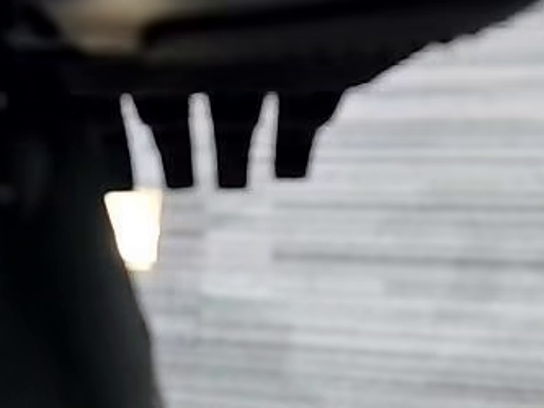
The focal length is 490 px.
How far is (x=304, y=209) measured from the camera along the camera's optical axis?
68.7 cm

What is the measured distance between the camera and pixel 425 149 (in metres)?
0.70

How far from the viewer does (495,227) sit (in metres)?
0.67

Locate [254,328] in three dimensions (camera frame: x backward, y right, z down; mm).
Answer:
(-649, -25, 163)

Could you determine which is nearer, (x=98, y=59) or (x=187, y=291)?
(x=98, y=59)

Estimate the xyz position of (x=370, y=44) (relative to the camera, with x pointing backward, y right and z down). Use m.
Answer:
(-0.072, 0.014, -0.023)

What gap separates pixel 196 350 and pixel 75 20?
633 millimetres

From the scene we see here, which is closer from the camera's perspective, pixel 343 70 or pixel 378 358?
pixel 343 70

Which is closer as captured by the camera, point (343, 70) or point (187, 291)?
point (343, 70)

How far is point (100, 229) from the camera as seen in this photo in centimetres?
7.8

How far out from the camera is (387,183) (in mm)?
690

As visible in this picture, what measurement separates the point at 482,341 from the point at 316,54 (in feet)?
2.10

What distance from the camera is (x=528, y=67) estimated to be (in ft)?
2.37

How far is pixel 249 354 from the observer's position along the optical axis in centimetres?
64.1

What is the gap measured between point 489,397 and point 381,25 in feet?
2.13

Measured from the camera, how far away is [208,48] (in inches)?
2.63

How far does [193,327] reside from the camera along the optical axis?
65.6 centimetres

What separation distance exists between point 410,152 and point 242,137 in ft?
2.01

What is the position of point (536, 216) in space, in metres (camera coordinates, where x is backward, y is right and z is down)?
(-0.667, 0.336, 0.014)

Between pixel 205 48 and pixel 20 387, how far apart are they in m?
0.06
